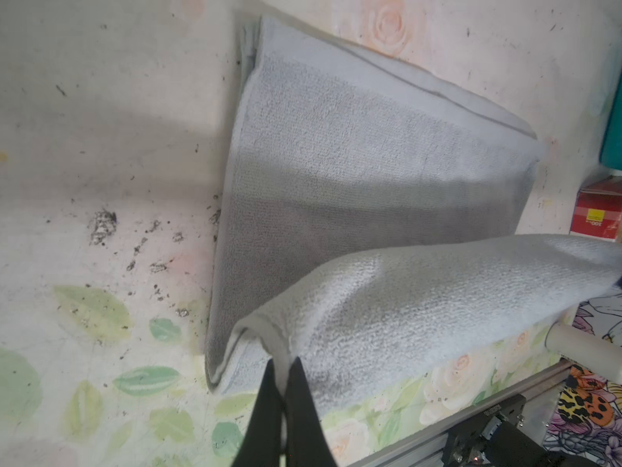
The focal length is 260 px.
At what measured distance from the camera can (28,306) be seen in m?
0.12

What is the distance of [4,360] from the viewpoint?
0.385 ft

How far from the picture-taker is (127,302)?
0.14m

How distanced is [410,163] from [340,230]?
84mm

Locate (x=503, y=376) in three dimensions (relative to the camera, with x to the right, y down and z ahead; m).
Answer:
(0.296, 0.208, 0.449)

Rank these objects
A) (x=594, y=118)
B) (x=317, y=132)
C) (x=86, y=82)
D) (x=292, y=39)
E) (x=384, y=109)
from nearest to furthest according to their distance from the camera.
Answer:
(x=86, y=82) → (x=292, y=39) → (x=317, y=132) → (x=384, y=109) → (x=594, y=118)

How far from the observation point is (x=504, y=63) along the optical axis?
0.853ft

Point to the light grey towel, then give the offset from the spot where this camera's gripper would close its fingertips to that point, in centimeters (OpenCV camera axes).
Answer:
[345,162], offset (3.4, -9.6, 9.3)

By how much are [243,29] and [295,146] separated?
0.214 ft

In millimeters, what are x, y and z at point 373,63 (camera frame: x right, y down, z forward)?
(42, -111, 183)

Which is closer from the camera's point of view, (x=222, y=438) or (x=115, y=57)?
(x=115, y=57)

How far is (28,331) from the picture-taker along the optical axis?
12.0 centimetres

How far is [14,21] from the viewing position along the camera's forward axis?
92 millimetres

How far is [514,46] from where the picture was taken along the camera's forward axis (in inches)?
10.30

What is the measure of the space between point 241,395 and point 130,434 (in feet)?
0.24

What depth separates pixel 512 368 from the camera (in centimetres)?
46.0

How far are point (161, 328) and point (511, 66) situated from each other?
14.32 inches

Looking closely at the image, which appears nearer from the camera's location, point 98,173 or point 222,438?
point 98,173
